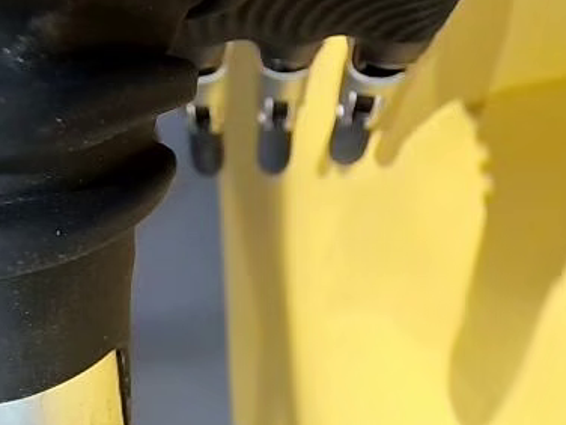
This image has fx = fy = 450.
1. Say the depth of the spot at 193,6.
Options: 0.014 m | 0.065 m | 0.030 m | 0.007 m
0.065 m
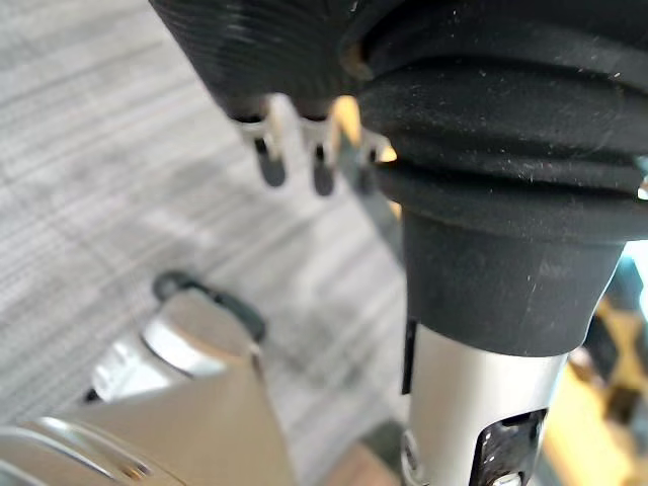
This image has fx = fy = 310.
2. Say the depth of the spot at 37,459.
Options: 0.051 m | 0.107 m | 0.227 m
0.107 m
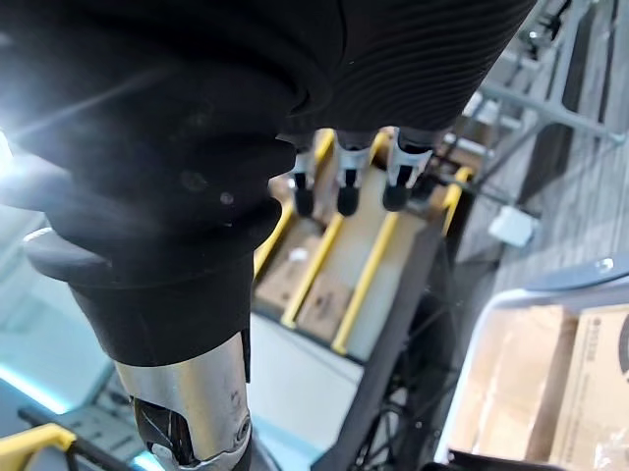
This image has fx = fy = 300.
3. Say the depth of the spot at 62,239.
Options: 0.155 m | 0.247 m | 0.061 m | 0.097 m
0.061 m
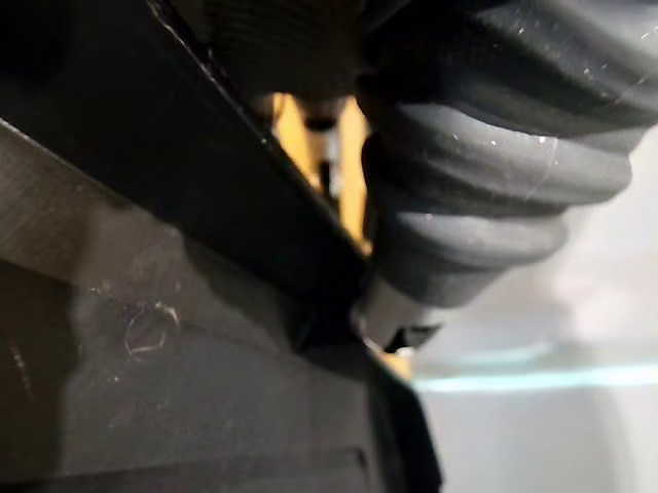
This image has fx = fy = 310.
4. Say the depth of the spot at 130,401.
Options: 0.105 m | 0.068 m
0.068 m
